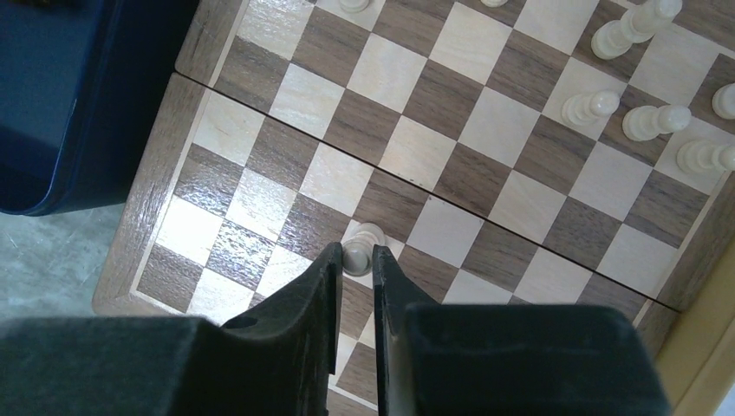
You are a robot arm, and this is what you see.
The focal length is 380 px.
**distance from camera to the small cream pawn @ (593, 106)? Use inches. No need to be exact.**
It's about 6 inches away.

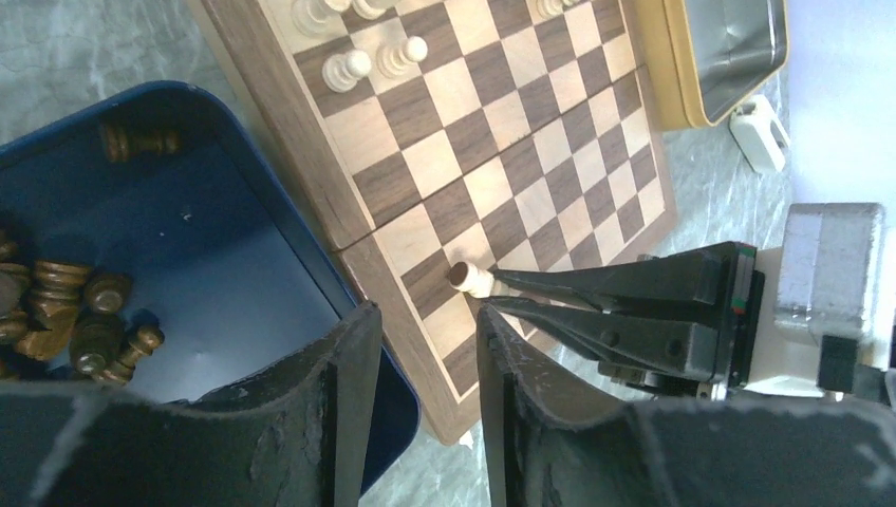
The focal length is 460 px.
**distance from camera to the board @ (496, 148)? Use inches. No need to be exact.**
It's about 11 inches away.

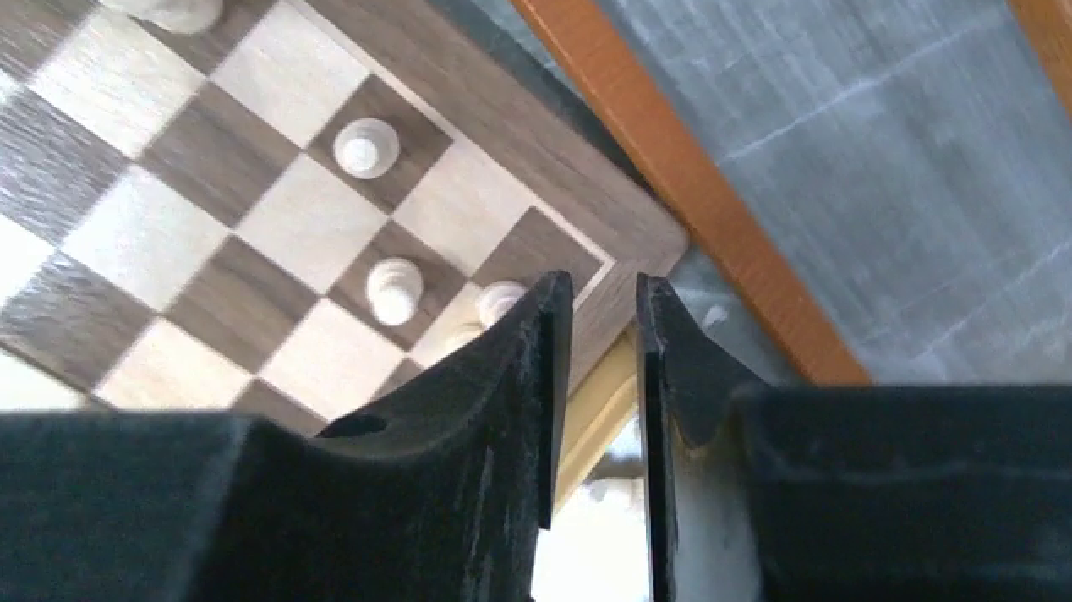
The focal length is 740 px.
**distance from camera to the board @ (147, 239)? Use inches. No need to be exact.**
It's about 8 inches away.

